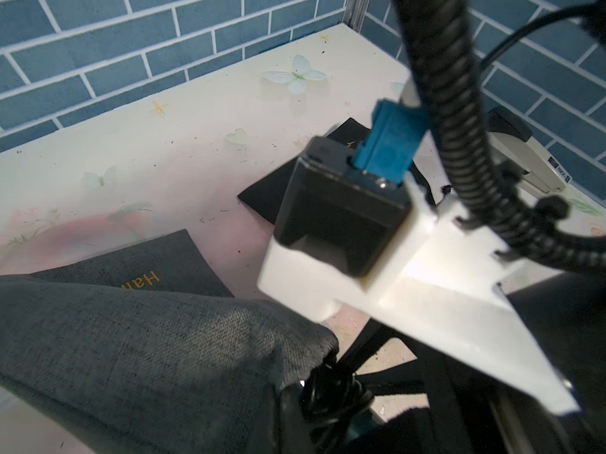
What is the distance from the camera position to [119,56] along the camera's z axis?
0.35m

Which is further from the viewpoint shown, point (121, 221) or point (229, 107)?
point (229, 107)

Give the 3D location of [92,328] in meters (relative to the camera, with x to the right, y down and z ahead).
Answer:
(-0.100, 0.045, 0.108)

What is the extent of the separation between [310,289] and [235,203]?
0.28 metres

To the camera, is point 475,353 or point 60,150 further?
point 60,150

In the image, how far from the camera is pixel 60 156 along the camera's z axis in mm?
315

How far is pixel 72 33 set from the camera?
301 mm

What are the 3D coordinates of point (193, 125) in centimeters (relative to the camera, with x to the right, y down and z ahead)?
(-17.0, -14.4, 38.1)

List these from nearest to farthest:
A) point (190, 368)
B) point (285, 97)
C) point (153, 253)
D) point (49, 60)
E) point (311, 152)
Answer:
point (311, 152) < point (190, 368) < point (153, 253) < point (49, 60) < point (285, 97)

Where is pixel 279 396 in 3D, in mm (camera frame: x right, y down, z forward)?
(-8, 51, 78)

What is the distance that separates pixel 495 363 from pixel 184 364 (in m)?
0.11

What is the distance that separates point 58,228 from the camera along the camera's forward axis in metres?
0.27

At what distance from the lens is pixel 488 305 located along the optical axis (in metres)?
0.08

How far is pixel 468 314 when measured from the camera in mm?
72

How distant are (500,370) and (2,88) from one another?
499 mm

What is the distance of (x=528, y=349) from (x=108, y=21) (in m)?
0.49

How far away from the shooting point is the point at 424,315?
0.226 feet

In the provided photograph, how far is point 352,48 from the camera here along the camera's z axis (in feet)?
1.83

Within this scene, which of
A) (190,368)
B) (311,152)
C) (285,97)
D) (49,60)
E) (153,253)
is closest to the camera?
(311,152)

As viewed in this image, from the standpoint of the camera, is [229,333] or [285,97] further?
[285,97]

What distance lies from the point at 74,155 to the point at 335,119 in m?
0.39

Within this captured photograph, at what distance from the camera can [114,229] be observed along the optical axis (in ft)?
0.93

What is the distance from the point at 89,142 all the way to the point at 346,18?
587mm
